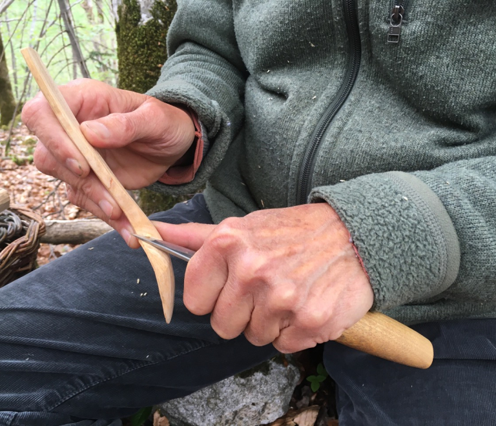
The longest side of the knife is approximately 7.1 in.
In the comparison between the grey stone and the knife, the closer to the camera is the knife.
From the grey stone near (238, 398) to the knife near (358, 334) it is 10.5 in.
